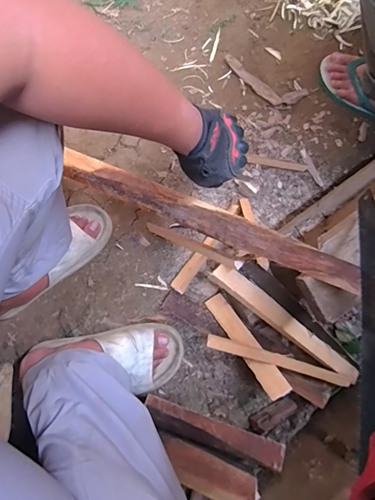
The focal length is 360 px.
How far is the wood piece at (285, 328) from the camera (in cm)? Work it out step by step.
Endpoints: (215, 268), (357, 376)
True size ~ 31.8 cm
Size in pixels = sqrt((357 - 215)**2 + (376 - 268)**2) = 178 px
Depth = focal length * true size / size in pixels = 360 * 31.8 / 178 = 64.3 cm
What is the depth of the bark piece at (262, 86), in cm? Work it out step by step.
Endpoints: (224, 57), (308, 95)
True size ~ 21.7 cm
Size in pixels = sqrt((308 - 224)**2 + (95 - 57)**2) = 92 px
Depth = focal length * true size / size in pixels = 360 * 21.7 / 92 = 84.9 cm
